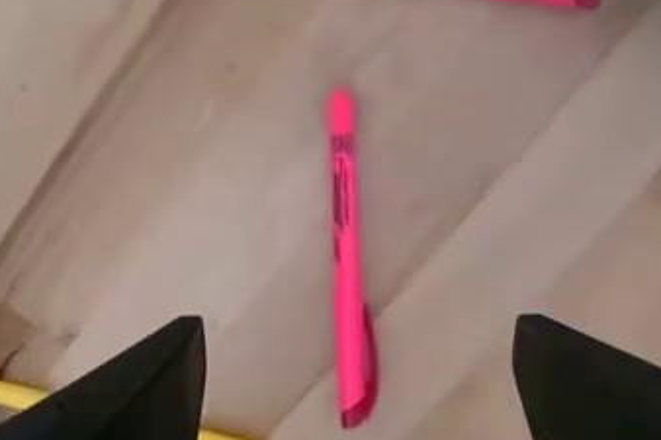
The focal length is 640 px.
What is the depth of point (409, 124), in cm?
23.4
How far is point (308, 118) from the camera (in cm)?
23.4
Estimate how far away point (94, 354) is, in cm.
26.4
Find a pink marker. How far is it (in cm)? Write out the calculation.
Pixel: (352, 321)
Opposite edges: (344, 88), (359, 424)
Span in pixels = √((359 - 344)² + (424 - 88)²) = 336 px
Real span ≈ 13.4 cm
Distance from the camera = focal length · real span / span in pixels = 640 · 13.4 / 336 = 25.5 cm
